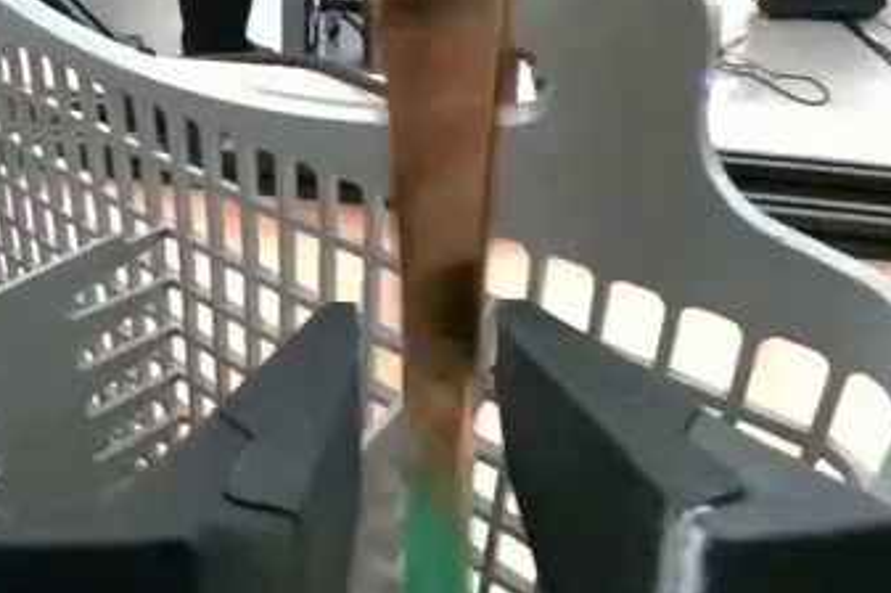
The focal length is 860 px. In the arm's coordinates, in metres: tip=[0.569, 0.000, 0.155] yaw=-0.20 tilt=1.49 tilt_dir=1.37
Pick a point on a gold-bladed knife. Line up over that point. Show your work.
Gold-bladed knife: at (450, 48)
Where the gripper would land: below the image
Gap right in the image ≈ -0.001 m
Gap up in the image ≈ -0.008 m (measured in the arm's xy plane; from this camera angle, the point appears above the landing spot)
Image right, in the arm's axes = (cos(yaw), sin(yaw)) = (cos(-0.20), sin(-0.20)) = (0.980, -0.199)
Image up, in the arm's axes = (-sin(yaw), cos(yaw)) = (0.199, 0.980)
Move = gap right × image right + gap up × image up = -0.001 × (0.980, -0.199) + (-0.008) × (0.199, 0.980) = (-0.003, -0.008) m
Target = tip + move = (0.569, 0.000) + (-0.003, -0.008) = (0.566, -0.008) m
Distance to move = √((-0.003)² + (-0.008)²) = 0.009 m
Lined up to begin with (within 0.02 m)? 0.009 < 0.02, so yes
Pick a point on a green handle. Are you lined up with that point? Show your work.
Green handle: at (424, 451)
Where the gripper would land: below the image
Gap right in the image ≈ 0.001 m
Gap up in the image ≈ -0.008 m (measured in the arm's xy plane; from this camera angle, the point appears above the landing spot)
Image right, in the arm's axes = (cos(yaw), sin(yaw)) = (cos(-0.20), sin(-0.20)) = (0.980, -0.199)
Image up, in the arm's axes = (-sin(yaw), cos(yaw)) = (0.199, 0.980)
Move = gap right × image right + gap up × image up = 0.001 × (0.980, -0.199) + (-0.008) × (0.199, 0.980) = (-0.001, -0.008) m
Target = tip + move = (0.569, 0.000) + (-0.001, -0.008) = (0.568, -0.008) m
Distance to move = √((-0.001)² + (-0.008)²) = 0.008 m
Lined up (within 0.02 m)? 0.008 < 0.02, so yes
